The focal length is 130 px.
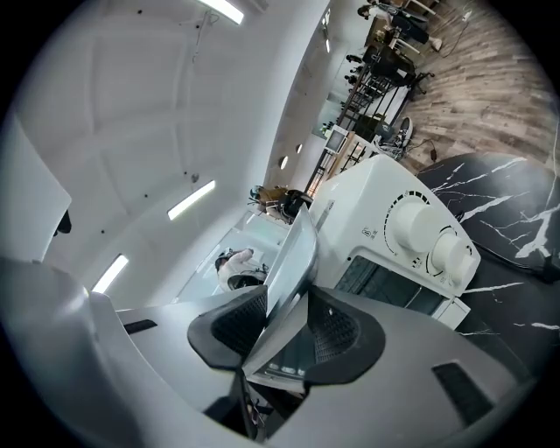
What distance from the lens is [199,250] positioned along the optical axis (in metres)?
2.907

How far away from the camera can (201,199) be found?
9.996 feet

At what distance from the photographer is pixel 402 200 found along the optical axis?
78 mm

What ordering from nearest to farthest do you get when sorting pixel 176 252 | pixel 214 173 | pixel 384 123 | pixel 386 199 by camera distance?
1. pixel 386 199
2. pixel 384 123
3. pixel 176 252
4. pixel 214 173

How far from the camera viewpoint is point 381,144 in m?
1.479

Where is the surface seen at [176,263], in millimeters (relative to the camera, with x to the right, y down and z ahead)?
(-2532, 941, 2487)

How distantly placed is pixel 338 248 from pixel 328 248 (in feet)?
0.033

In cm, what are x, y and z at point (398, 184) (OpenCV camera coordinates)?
(8.2, -2.8, 7.7)

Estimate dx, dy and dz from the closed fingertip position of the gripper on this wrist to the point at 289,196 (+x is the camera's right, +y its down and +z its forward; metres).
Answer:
(0.044, -0.331, 1.243)

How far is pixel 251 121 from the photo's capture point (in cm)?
265.8

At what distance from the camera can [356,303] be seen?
0.071 m

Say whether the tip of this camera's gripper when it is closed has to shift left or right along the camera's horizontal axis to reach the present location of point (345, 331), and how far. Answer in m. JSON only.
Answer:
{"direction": "right", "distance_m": 0.042}

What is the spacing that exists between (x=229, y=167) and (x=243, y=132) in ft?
3.634

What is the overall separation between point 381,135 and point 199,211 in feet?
14.675

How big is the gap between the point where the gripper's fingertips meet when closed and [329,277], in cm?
4.6

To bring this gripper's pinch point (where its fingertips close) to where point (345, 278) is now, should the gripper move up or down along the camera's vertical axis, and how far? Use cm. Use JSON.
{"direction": "down", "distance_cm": 11.4}

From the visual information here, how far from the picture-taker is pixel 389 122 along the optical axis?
5.711 feet

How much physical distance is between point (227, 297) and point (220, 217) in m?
4.176

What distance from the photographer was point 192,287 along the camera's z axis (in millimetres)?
2307

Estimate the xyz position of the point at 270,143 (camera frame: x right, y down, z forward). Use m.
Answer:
(-0.360, -1.933, 2.932)

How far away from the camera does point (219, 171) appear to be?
11.296 ft

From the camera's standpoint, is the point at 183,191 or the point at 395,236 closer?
the point at 395,236

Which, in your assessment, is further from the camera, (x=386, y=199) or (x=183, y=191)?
(x=183, y=191)

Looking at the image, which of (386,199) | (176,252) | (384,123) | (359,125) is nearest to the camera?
(386,199)

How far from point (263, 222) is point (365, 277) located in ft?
12.835

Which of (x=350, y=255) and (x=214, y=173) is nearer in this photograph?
(x=350, y=255)

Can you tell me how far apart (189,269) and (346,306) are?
11.339ft
